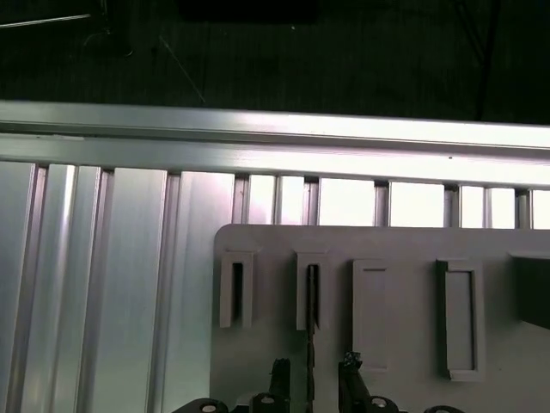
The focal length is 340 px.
- point (x=26, y=15) or point (x=232, y=220) in front: Point (x=232, y=220).
- point (x=422, y=69) depth: 40.2 inches.
- point (x=536, y=27) depth (from camera): 40.7 inches.
- viewer distance to point (x=419, y=245): 7.2 inches.
